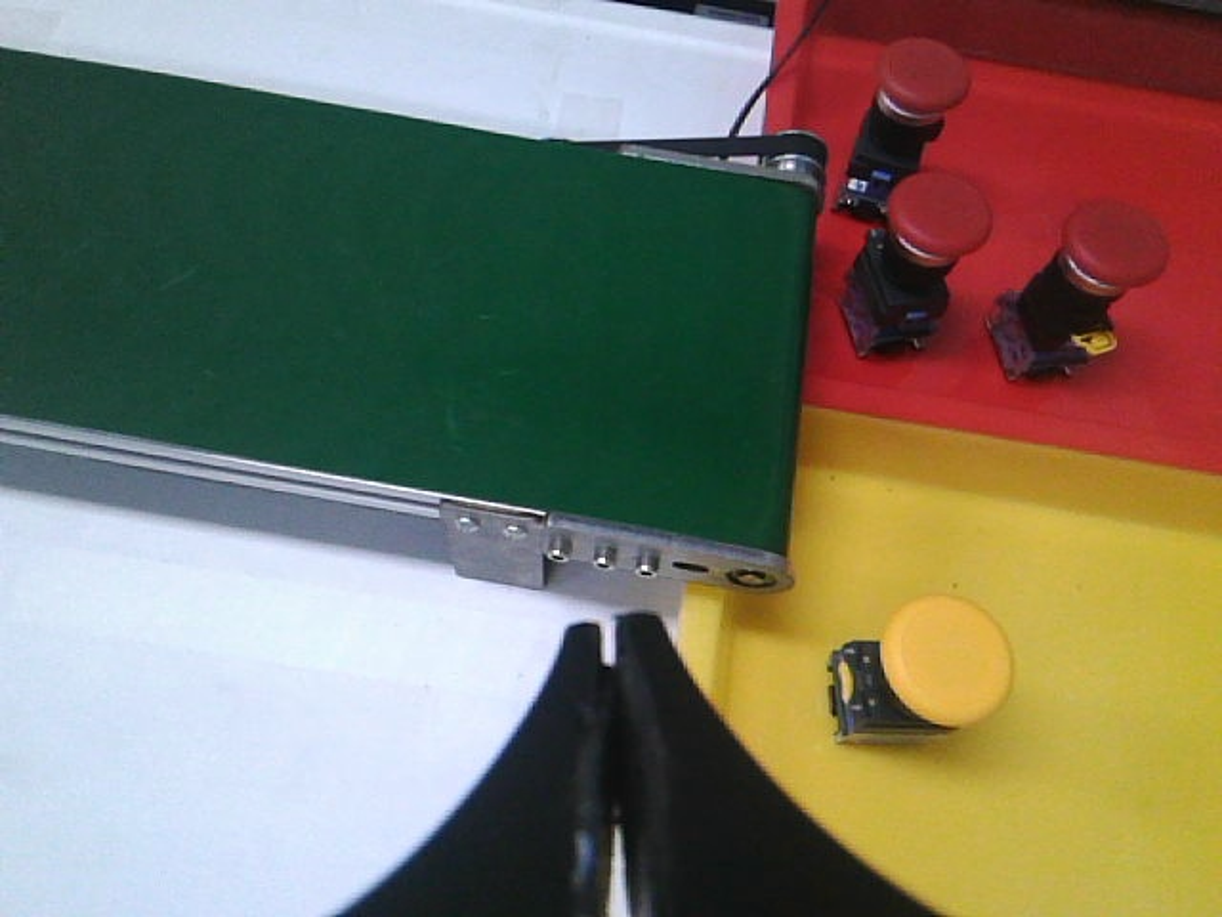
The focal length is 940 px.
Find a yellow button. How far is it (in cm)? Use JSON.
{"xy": [948, 663], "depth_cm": 27.0}
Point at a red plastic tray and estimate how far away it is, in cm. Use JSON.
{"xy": [1045, 142], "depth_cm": 46.4}
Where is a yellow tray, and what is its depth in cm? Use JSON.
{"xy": [1075, 803], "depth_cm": 32.8}
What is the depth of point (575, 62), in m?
0.474
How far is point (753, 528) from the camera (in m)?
0.294
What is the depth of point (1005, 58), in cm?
48.2
